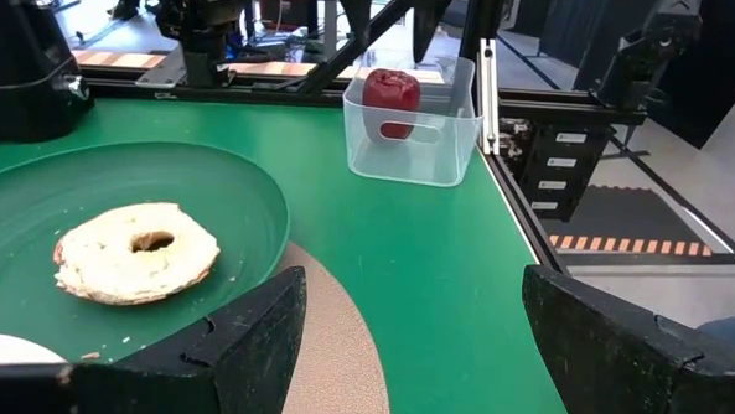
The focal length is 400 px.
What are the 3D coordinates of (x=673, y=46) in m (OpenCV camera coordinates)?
(0.400, -0.210, 0.511)

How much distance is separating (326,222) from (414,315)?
124 mm

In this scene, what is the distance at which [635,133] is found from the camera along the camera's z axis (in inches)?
112.64

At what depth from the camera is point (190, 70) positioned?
1.789 ft

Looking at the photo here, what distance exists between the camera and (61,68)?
0.46m

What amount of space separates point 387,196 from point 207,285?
0.624ft

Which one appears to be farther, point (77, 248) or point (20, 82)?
point (20, 82)

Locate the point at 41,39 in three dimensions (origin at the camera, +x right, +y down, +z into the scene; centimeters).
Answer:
(-34.4, -17.7, 43.5)

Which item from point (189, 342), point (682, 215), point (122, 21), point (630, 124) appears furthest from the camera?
point (122, 21)

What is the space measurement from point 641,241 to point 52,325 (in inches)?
84.44

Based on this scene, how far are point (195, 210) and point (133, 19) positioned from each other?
15.196 ft

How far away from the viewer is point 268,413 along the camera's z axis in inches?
3.14

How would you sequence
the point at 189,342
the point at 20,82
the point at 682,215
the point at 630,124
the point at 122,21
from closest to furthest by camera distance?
1. the point at 189,342
2. the point at 20,82
3. the point at 630,124
4. the point at 682,215
5. the point at 122,21

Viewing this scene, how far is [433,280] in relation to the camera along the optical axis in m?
0.32

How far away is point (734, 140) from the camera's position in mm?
2783

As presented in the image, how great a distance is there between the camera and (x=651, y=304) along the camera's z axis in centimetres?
150.2

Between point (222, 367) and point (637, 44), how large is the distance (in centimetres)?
65.1

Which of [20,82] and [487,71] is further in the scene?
[487,71]

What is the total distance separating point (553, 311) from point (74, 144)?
0.52m

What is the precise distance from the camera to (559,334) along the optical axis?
87mm

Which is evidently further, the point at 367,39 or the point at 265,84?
the point at 265,84

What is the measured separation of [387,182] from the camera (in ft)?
1.40

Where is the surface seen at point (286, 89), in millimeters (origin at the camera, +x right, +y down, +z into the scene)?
(-111, -163, 566)
